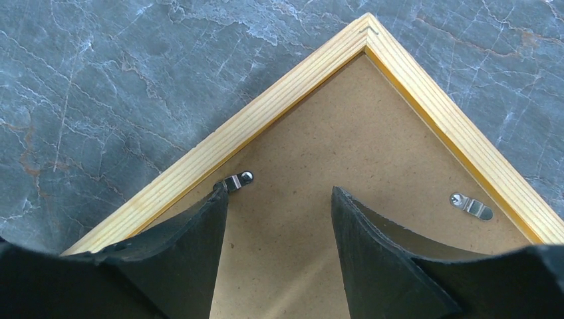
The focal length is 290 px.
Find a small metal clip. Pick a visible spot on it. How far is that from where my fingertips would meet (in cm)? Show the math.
Where the fingertips would meet: pixel (278, 193), depth ~ 14.9 cm
Small metal clip: pixel (473, 206), depth ~ 15.6 cm
Ahead = object depth - fingertip depth = 15.6 - 14.9 = 0.7 cm
Right of the fingertips ~ 10.7 cm
Down from the fingertips ~ 0.8 cm
Straight-line distance = sqrt(ahead**2 + right**2 + down**2) = sqrt(0.7**2 + 10.7**2 + 0.8**2) = 10.8 cm
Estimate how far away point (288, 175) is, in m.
0.162
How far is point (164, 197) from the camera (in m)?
0.155
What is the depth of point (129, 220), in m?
0.154
